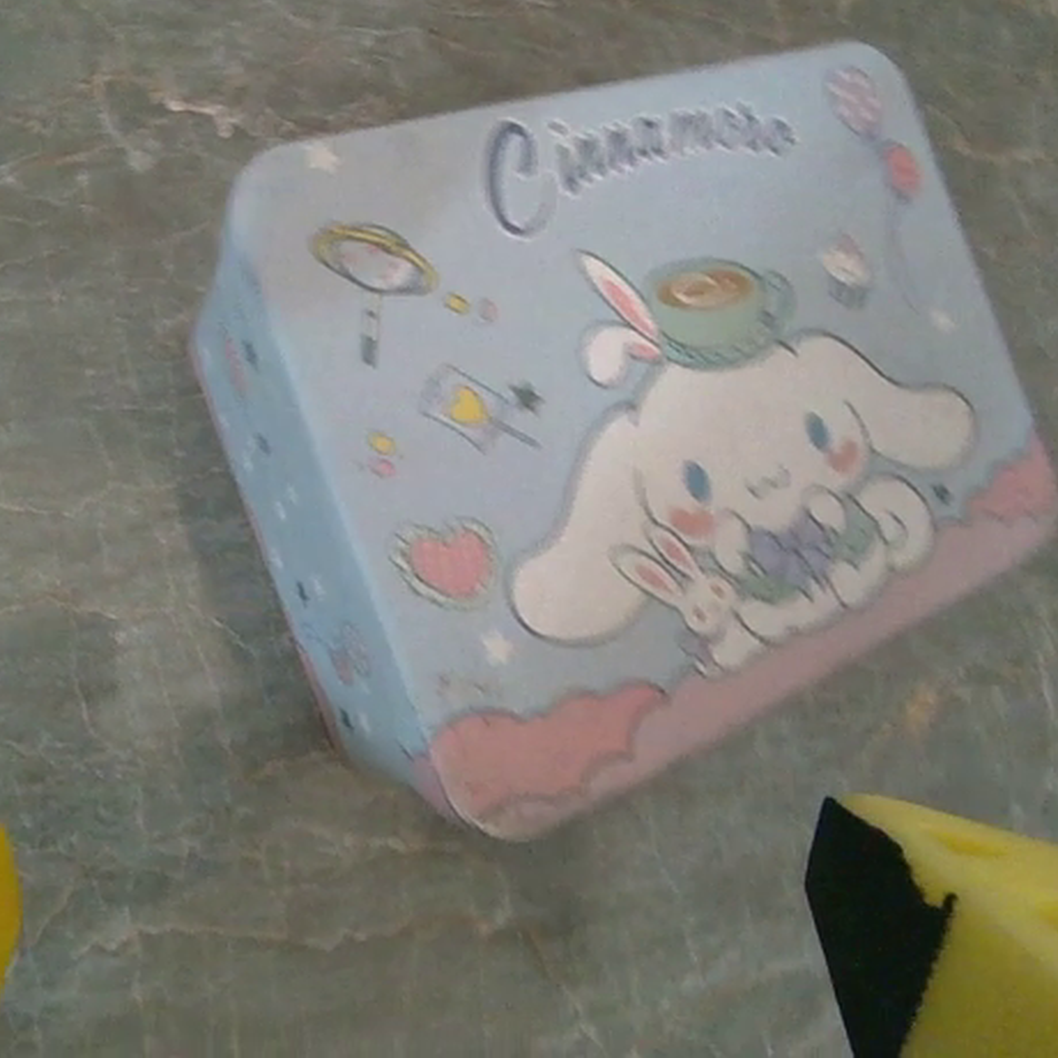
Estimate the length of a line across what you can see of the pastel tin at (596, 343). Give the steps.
True span ≈ 12.8 cm
Edges: (508, 104), (737, 726)
Span in the image = sqrt((737 - 508)^2 + (726 - 104)^2) = 663 px
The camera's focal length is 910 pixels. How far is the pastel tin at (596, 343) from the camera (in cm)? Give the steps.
Distance = focal length * true span / span in the image = 910 * 12.8 / 663 = 17.6 cm
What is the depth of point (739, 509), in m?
0.18
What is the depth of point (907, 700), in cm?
28.7
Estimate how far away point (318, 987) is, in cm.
21.0
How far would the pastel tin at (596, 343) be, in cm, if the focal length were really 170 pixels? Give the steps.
Distance = focal length * true span / span in the image = 170 * 12.8 / 663 = 3.3 cm
